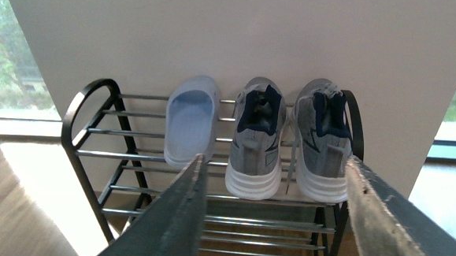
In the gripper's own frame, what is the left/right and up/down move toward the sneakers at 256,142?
Left by 4 millimetres, down by 186 millimetres.

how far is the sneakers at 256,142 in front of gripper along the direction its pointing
Roughly 244 millimetres.

